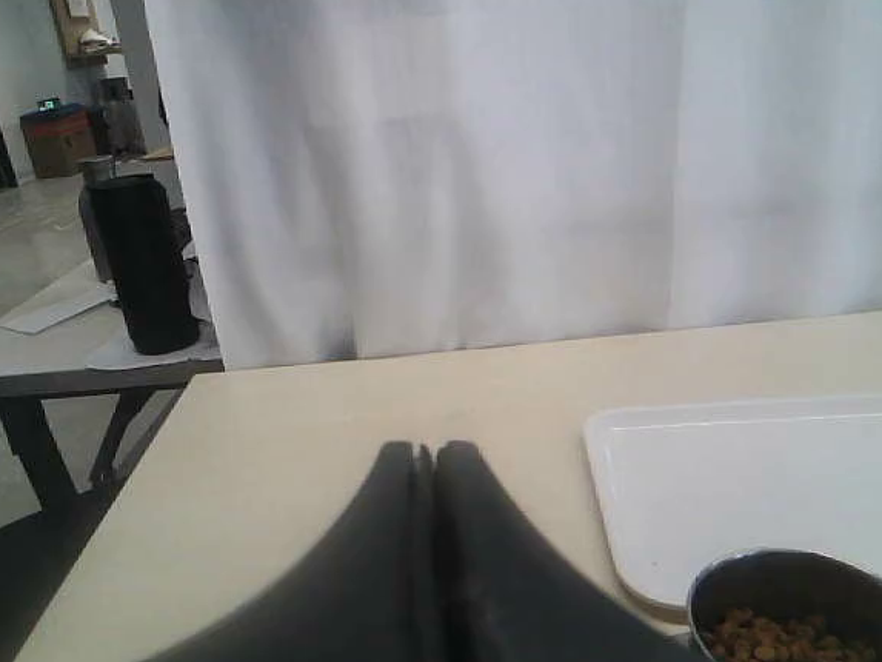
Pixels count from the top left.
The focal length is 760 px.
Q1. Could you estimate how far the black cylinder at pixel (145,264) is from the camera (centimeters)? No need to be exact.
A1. Approx. 84 cm.

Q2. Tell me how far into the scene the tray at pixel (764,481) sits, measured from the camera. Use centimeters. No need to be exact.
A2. Approx. 52 cm.

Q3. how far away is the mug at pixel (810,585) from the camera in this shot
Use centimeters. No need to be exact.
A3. Approx. 35 cm.

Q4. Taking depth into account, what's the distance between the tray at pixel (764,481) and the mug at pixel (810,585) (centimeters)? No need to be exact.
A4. Approx. 17 cm.

